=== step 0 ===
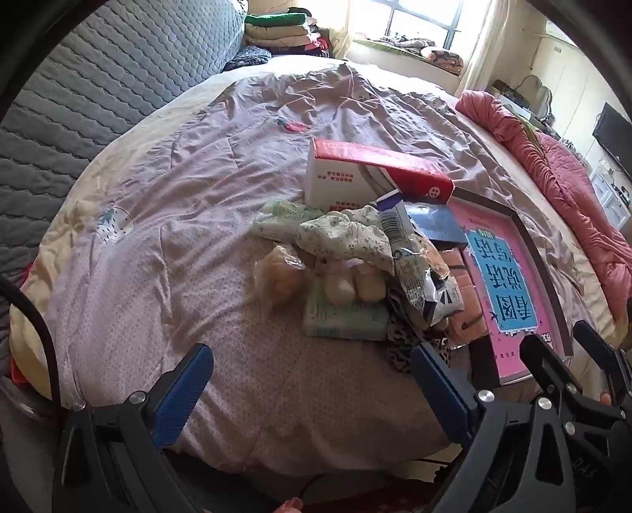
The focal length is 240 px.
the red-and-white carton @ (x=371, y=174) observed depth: 24.1 centimeters
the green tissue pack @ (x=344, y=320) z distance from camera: 19.7 centimeters
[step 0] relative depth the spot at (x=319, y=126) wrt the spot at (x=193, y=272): 22.4 centimeters
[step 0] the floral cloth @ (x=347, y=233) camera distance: 15.8 centimeters
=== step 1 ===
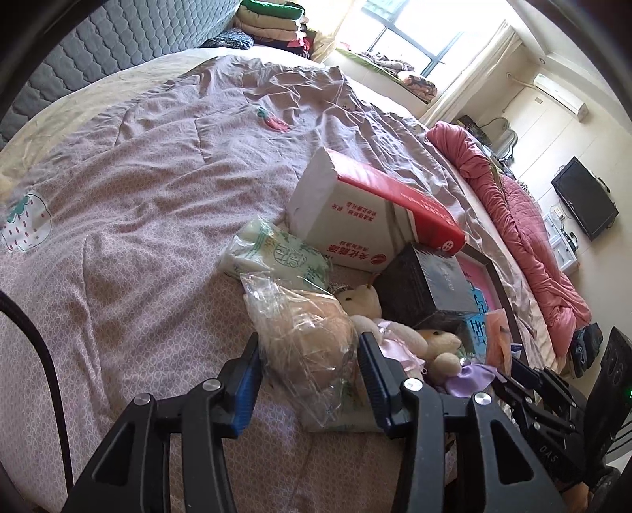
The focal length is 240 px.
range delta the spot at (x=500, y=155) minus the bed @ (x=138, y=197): 209.2 centimeters
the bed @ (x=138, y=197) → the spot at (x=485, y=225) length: 92.2 centimeters
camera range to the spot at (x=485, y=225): 68.3 centimeters
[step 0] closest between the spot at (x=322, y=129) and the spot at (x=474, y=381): The spot at (x=474, y=381)
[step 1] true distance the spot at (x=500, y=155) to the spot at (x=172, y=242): 372.8 centimeters
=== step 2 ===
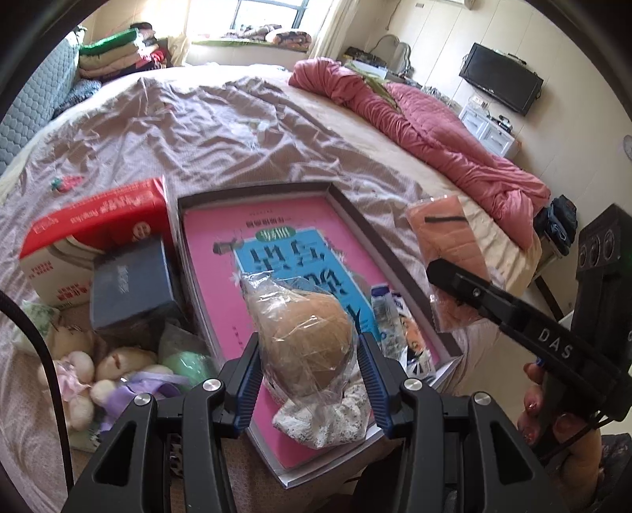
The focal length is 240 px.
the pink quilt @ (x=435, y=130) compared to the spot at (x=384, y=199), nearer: The spot at (x=384, y=199)
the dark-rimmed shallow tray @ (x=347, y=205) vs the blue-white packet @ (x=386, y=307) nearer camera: The blue-white packet
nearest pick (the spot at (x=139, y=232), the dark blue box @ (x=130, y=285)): The dark blue box @ (x=130, y=285)
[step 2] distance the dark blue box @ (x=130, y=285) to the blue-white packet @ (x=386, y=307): 23.3 centimeters
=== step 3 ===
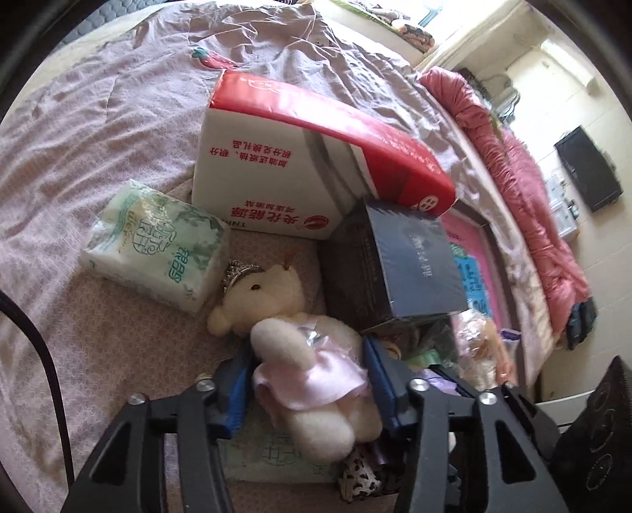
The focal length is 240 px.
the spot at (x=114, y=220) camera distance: 9.2 centimeters
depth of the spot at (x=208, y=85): 19.2 centimeters
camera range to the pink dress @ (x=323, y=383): 8.6 centimeters
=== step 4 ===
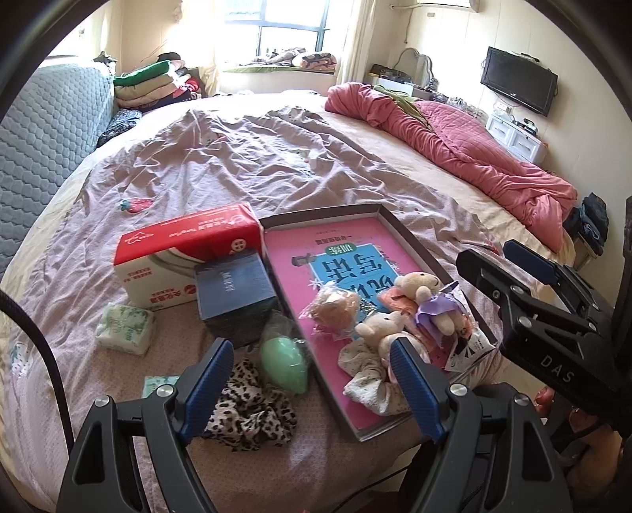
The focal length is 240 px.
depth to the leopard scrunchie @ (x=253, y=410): 18.7 centimeters
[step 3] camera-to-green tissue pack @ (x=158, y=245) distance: 9.8 centimeters
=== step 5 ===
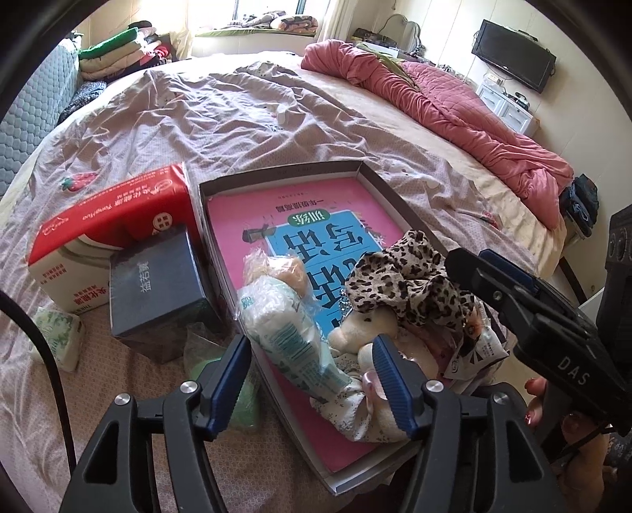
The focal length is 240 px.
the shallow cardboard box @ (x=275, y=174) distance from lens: 26.9 centimeters
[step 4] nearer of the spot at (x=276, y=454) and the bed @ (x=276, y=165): The spot at (x=276, y=454)
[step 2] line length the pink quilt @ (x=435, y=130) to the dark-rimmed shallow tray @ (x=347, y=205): 64.6 centimeters
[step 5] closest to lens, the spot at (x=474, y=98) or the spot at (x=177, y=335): The spot at (x=177, y=335)
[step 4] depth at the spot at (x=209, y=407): 8.0 centimeters
